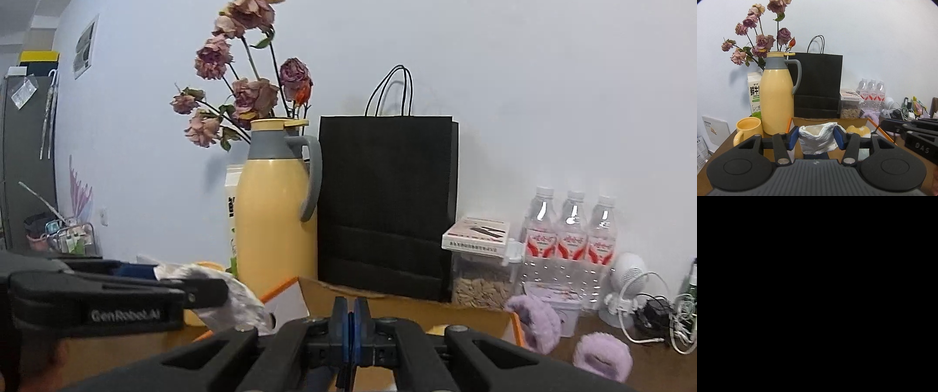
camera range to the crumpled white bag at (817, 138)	13.1 cm
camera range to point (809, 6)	48.1 cm
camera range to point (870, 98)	60.2 cm
